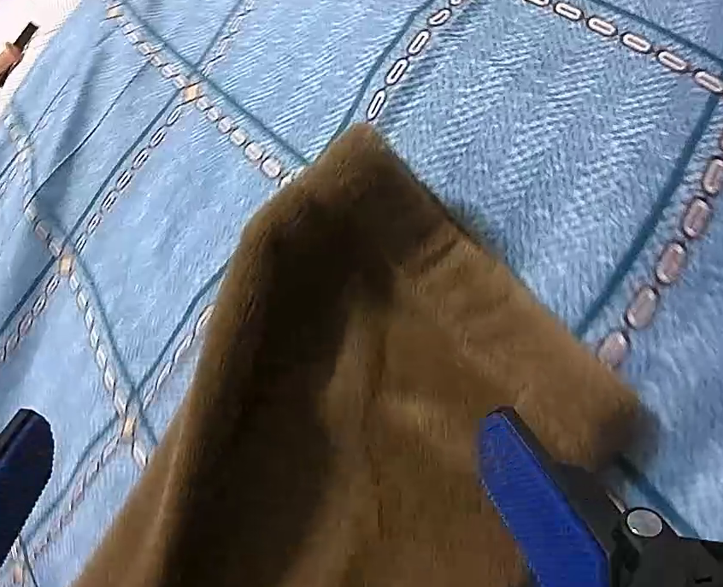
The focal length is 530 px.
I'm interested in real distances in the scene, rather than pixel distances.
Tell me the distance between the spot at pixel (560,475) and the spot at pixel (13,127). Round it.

17 inches

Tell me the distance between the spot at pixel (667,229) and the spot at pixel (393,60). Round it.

5 inches

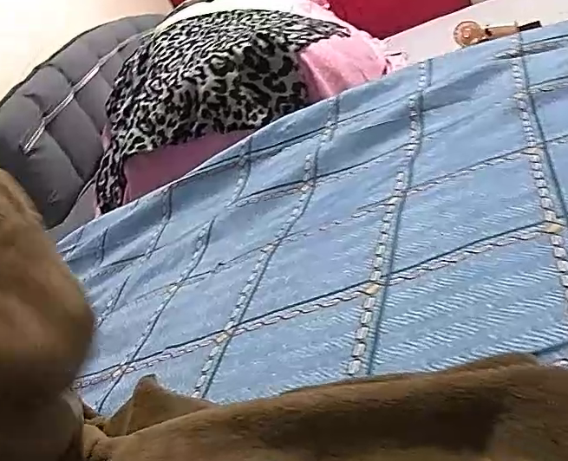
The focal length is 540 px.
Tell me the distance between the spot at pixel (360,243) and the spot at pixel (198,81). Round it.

35 inches

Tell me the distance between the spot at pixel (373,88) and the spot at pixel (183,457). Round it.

24 inches

